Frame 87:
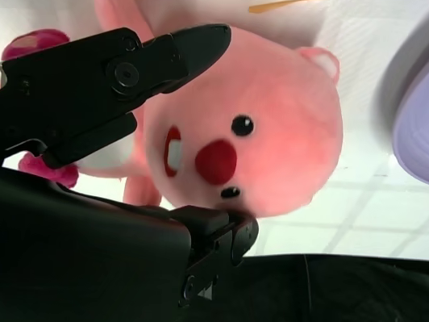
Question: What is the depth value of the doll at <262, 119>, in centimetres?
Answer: 14.8

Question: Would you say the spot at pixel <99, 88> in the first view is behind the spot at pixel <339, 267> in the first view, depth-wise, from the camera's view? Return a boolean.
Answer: False

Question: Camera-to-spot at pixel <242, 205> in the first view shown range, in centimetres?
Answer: 16.8

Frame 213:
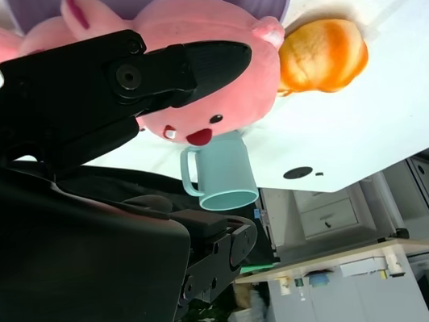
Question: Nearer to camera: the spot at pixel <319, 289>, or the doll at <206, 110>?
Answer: doll at <206, 110>

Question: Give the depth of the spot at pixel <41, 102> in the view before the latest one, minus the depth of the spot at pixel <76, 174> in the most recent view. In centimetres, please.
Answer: -73.6

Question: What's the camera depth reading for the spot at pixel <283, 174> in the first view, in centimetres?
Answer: 15.9

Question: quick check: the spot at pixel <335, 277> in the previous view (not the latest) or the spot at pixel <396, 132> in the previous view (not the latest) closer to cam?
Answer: spot at pixel <396, 132> in the previous view (not the latest)

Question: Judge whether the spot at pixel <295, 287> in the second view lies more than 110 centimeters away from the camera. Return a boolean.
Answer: True

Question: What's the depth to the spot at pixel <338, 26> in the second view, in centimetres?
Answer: 27.6

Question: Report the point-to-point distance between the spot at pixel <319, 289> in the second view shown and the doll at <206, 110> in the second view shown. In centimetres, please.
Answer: 238.1

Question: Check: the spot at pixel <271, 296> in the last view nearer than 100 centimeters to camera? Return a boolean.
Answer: False

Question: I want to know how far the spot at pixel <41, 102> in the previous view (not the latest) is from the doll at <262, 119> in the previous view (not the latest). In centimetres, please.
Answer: 9.9

